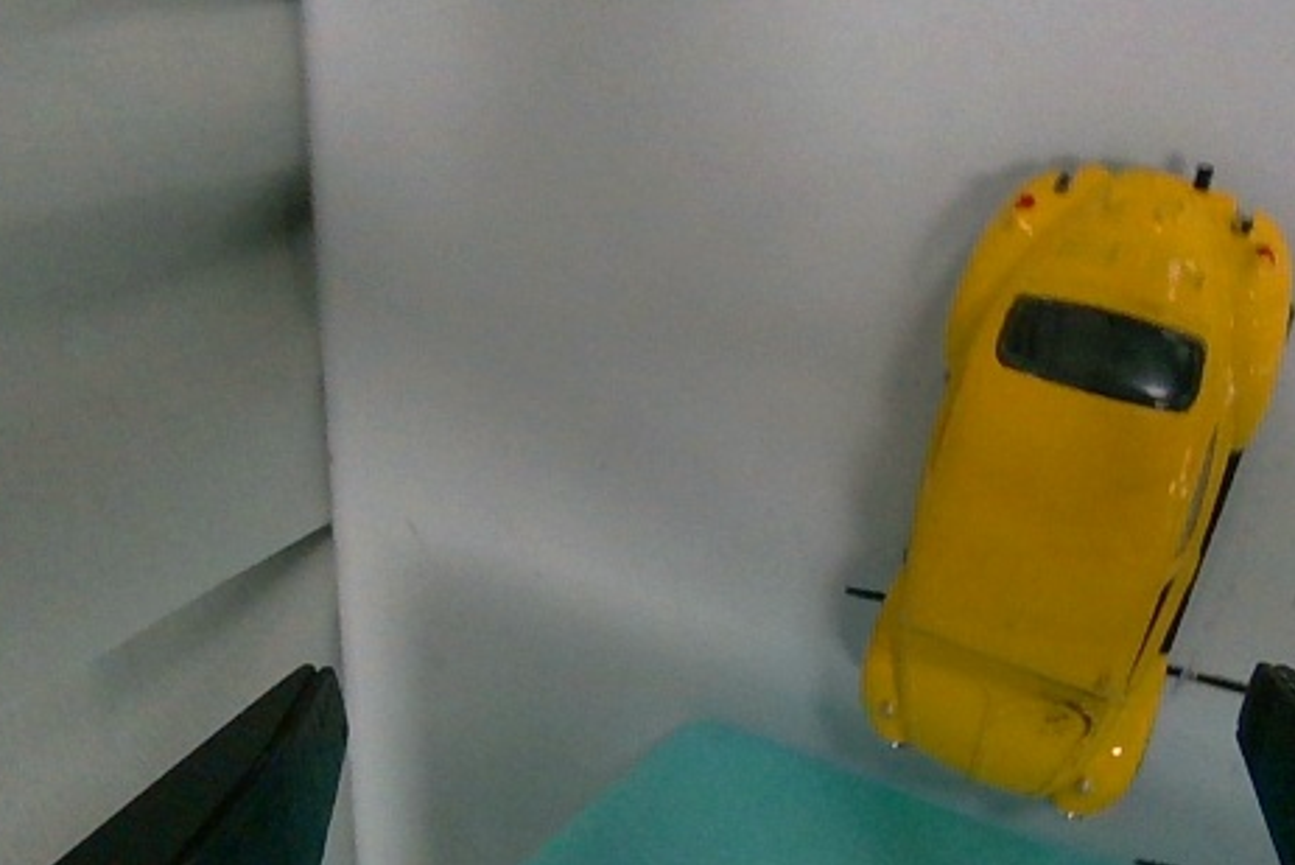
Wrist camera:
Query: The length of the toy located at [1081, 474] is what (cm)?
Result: Probably 10.2 cm.
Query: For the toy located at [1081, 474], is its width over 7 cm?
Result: No
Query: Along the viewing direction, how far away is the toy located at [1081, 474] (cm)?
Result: Roughly 15.4 cm.
